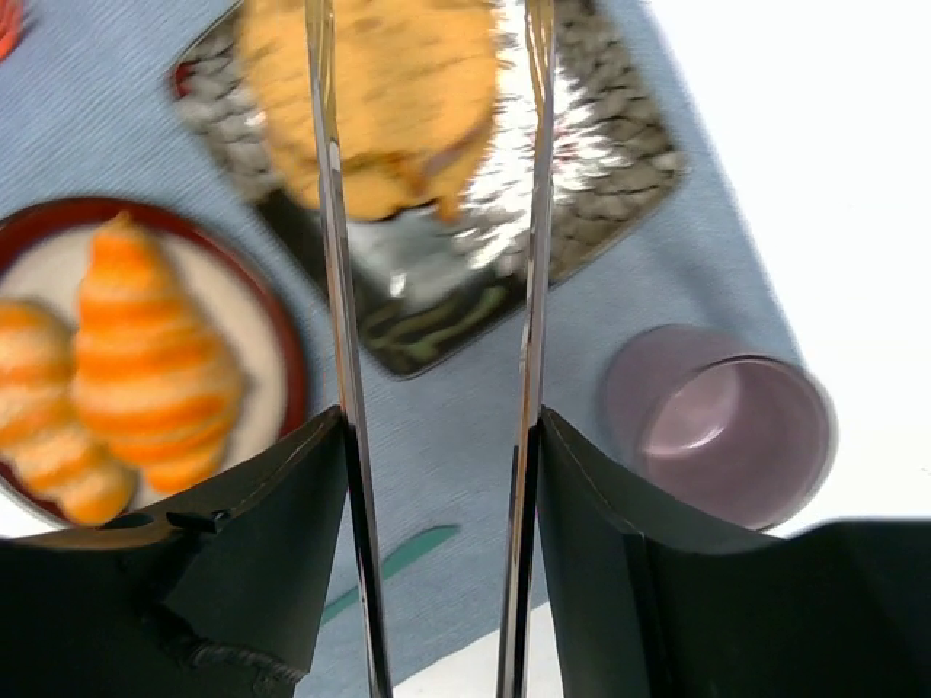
Distance from the fingertips to the red-rimmed plate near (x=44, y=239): 0.278 m.
From the fingertips, the distance to the blue cloth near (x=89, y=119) comes to 0.274 m.
